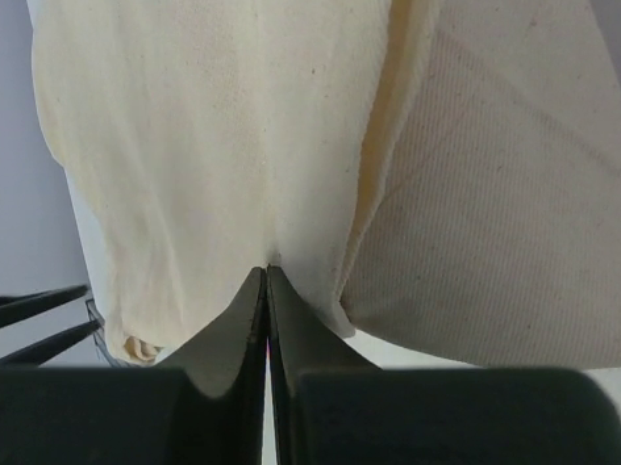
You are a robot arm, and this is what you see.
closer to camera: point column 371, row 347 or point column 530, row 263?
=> point column 530, row 263
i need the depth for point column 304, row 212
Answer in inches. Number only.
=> 5.0
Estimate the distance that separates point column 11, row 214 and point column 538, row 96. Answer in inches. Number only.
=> 28.5
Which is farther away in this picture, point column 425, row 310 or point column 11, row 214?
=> point column 11, row 214
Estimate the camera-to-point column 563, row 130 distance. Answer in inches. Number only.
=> 4.3
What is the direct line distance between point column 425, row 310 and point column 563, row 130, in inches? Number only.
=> 1.9
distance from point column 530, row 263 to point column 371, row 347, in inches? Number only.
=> 3.8
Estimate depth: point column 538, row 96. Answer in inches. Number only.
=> 4.3
